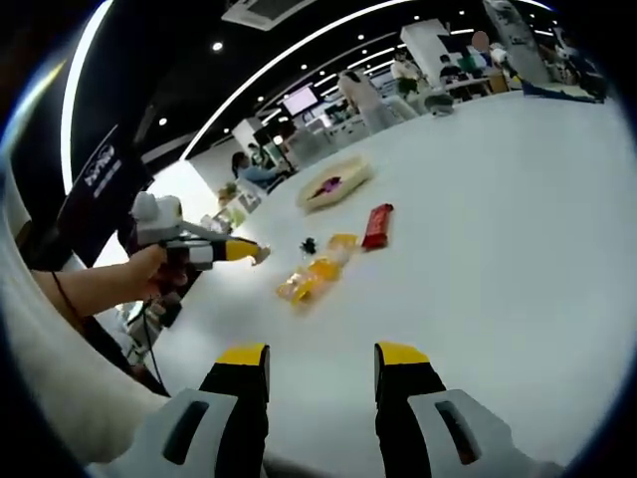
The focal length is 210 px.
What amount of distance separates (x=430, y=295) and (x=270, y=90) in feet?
19.186

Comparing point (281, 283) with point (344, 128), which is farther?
point (344, 128)

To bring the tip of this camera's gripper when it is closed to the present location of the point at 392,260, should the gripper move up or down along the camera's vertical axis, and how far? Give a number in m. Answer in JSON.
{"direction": "up", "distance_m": 0.041}

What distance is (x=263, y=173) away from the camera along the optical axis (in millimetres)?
2349

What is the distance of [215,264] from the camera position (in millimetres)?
662

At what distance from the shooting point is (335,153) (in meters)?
1.046

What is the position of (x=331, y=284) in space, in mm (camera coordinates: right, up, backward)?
(12, -45, -250)

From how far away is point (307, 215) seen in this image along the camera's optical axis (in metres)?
0.494

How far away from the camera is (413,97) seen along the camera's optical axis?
2.165 meters

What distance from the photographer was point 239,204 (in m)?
3.666

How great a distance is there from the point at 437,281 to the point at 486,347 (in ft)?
0.257

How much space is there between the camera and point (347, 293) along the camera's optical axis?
0.223 meters

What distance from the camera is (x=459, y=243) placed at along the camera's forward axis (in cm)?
18.0

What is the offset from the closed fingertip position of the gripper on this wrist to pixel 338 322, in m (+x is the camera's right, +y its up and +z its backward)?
(0.005, -0.018, -0.070)

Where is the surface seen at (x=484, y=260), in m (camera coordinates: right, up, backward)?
(0.145, -0.012, -0.148)

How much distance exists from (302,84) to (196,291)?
19.172 feet

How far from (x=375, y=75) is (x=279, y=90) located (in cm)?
253.6

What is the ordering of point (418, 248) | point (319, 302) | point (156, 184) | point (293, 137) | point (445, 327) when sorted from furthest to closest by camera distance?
point (156, 184) > point (293, 137) > point (319, 302) > point (418, 248) > point (445, 327)

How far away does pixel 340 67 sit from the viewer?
408.9 centimetres

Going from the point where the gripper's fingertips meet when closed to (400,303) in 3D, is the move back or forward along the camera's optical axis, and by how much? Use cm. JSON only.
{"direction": "forward", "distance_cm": 4.6}

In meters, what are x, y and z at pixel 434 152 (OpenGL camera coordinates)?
(0.247, 0.207, -0.382)

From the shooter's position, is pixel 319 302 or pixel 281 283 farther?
pixel 281 283

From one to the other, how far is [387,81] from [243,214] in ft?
15.675

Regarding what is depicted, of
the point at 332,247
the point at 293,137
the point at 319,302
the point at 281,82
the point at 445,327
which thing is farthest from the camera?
the point at 281,82

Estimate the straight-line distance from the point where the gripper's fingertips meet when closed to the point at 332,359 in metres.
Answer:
0.057

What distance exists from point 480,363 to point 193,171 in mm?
5643

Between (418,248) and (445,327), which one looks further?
(418,248)
